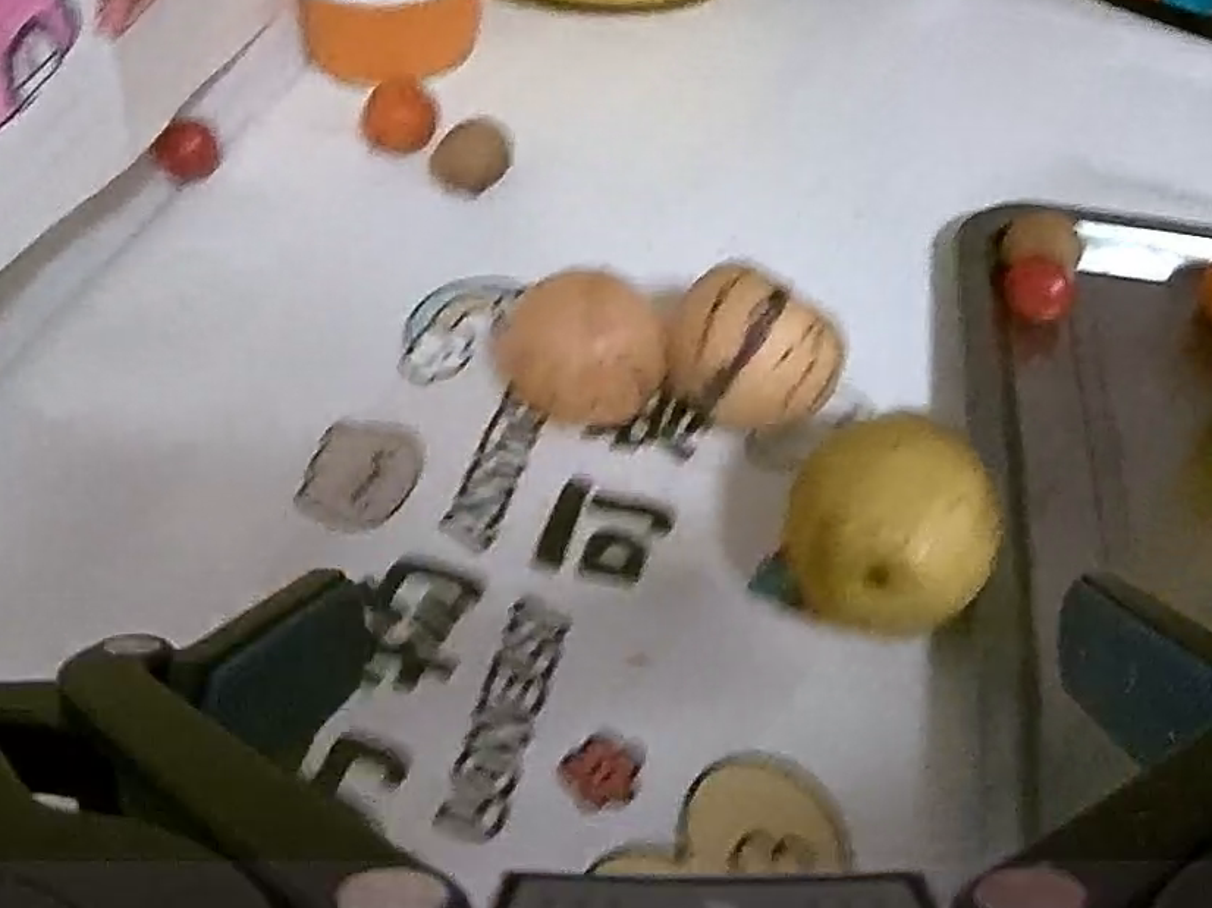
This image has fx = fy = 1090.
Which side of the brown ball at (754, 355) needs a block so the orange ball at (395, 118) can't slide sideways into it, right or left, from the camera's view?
Left.

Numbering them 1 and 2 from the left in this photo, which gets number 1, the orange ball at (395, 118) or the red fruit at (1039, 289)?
The orange ball.

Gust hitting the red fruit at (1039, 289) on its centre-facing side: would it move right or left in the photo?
Right.

